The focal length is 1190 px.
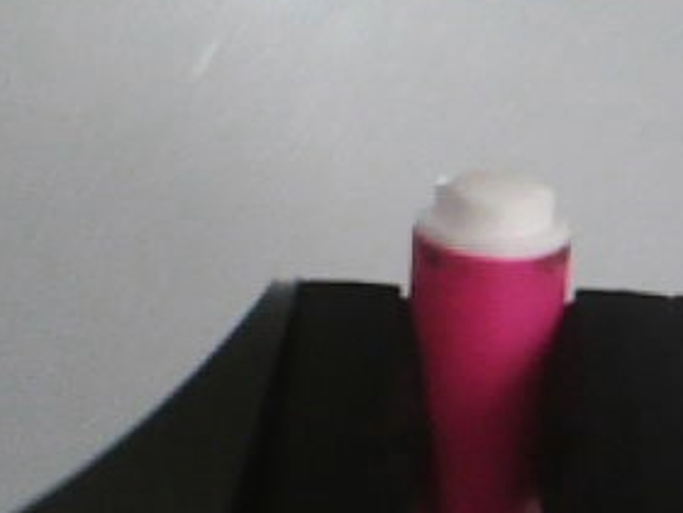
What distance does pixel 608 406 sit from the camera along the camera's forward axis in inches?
3.79

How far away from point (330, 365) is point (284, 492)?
0.057ft

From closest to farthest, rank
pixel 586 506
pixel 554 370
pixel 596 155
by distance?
pixel 586 506, pixel 554 370, pixel 596 155

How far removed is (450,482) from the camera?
0.11 m

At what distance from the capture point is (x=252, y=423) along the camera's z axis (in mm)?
94

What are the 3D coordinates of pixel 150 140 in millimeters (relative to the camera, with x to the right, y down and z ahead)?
(-42, -26, 269)

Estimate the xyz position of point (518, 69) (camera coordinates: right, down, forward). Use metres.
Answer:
(0.039, -0.041, 0.261)

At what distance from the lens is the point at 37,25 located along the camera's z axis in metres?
0.28

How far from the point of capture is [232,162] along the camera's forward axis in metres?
0.27

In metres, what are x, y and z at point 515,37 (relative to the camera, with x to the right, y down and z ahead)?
(0.039, -0.048, 0.261)

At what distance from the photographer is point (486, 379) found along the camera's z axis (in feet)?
0.36

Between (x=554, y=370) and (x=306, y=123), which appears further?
(x=306, y=123)

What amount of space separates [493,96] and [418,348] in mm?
158

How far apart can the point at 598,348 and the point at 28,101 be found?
19.6cm

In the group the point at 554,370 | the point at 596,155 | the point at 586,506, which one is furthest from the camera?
the point at 596,155

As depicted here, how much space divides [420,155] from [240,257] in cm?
4.5

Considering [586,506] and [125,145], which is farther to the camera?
[125,145]

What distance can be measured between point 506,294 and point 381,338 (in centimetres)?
1.2

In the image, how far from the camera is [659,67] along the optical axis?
0.26m

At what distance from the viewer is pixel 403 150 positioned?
26.2cm

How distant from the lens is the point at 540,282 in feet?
0.35

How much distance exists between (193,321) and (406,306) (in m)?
0.15
